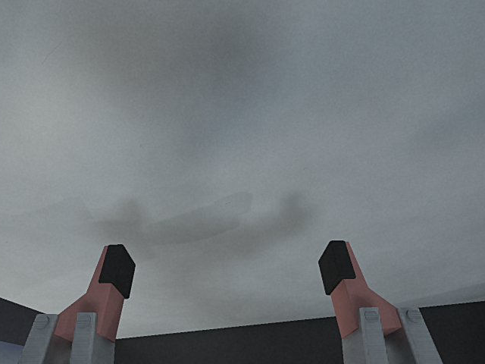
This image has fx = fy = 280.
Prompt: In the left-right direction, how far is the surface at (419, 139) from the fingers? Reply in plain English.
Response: Looks like 9.6 centimetres to the right.

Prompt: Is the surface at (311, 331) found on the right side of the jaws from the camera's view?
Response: yes

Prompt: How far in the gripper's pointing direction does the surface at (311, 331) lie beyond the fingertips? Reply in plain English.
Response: 3.4 centimetres in the pointing direction.

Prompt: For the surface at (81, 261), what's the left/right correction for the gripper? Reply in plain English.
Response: 11.7 centimetres to the left.

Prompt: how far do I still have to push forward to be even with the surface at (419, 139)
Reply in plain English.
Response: The surface at (419, 139): 4.6 centimetres.

